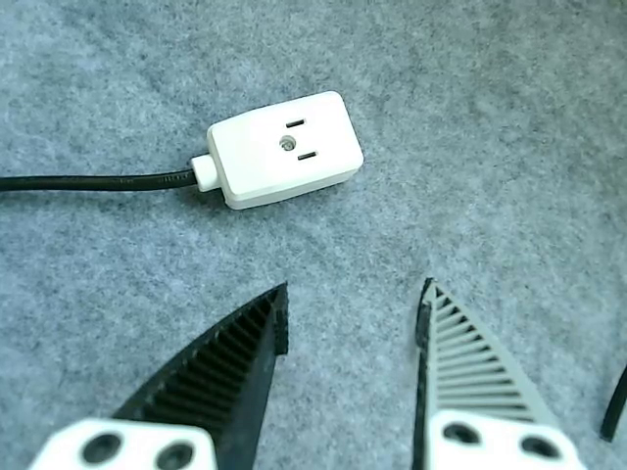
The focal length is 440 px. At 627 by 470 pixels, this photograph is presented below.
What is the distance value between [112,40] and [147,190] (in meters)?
0.06

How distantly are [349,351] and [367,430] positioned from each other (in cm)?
2.8

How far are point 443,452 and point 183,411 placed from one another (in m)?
0.05

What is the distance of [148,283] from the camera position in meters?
0.15

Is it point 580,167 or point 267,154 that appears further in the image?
point 580,167

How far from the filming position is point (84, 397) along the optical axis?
14.0 cm

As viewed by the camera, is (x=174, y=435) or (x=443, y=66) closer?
(x=174, y=435)

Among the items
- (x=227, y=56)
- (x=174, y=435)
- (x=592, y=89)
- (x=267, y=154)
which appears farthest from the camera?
(x=592, y=89)

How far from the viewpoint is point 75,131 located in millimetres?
156

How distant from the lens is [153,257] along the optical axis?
15.3 centimetres

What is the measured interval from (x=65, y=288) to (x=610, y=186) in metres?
0.23

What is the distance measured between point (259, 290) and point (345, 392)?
47 millimetres

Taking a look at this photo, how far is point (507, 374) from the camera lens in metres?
0.09

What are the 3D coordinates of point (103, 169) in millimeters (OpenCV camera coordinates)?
(-74, -23, 155)

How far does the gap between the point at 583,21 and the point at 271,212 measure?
0.19 metres

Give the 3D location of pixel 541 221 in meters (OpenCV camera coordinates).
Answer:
(0.097, -0.006, 0.188)

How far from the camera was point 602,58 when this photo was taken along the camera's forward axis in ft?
0.71

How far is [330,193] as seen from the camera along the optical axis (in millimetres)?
171

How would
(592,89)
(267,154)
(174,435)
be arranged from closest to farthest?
(174,435) < (267,154) < (592,89)

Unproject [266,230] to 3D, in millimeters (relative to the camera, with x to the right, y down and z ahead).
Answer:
(-17, -2, 163)

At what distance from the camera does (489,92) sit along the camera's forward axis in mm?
197

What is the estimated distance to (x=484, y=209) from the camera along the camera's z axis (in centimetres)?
18.4
